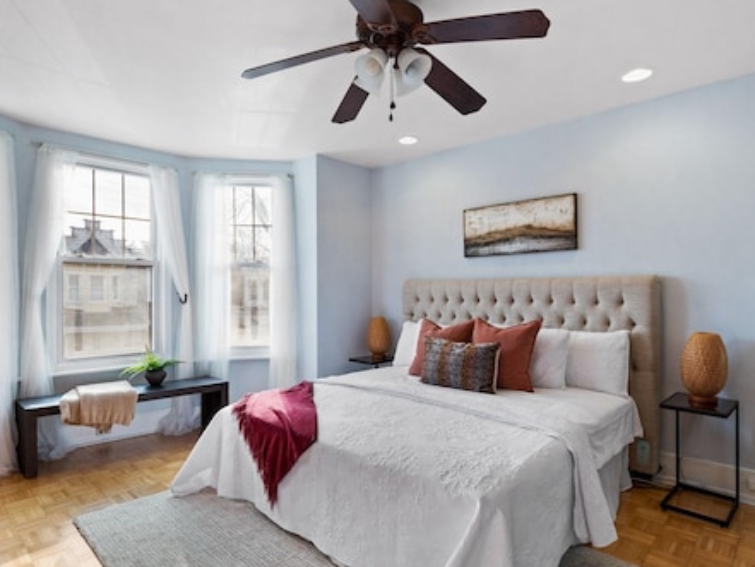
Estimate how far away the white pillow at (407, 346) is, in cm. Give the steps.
Endpoints: (412, 320), (401, 366)
True size ≈ 40.1 cm
Size in the image = √((412 − 401)² + (366 − 320)²) = 47 px
Focal length ≈ 450 px
Distance = focal length × true size / size in the image = 450 × 40.1 / 47 = 383.9 cm
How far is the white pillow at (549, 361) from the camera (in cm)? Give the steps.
Endpoints: (552, 328), (546, 388)
True size ≈ 39.4 cm
Size in the image = √((552 − 546)² + (388 − 328)²) = 60 px
Distance = focal length × true size / size in the image = 450 × 39.4 / 60 = 295.5 cm
